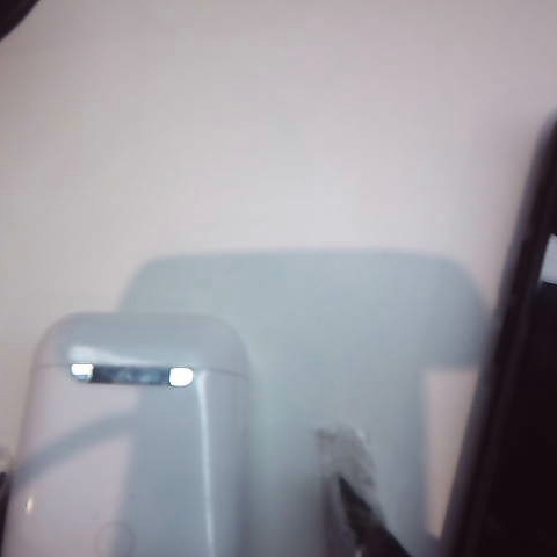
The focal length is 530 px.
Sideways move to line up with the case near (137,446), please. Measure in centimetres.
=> left by 0.6 centimetres
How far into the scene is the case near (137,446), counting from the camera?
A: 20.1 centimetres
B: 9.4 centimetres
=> B
